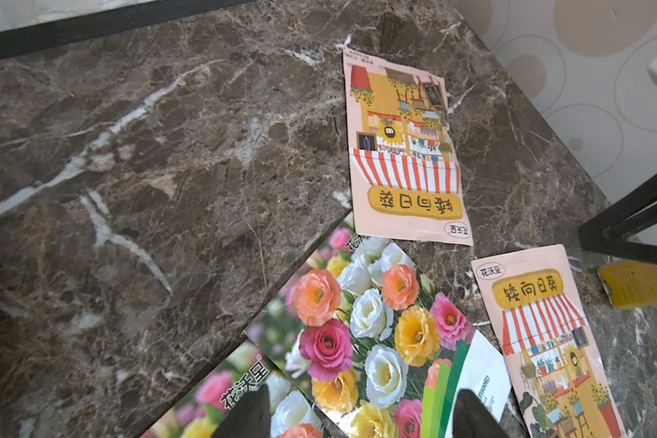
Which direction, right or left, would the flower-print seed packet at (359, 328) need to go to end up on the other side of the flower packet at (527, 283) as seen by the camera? right
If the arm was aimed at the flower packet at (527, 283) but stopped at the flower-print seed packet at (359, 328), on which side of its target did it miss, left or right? left
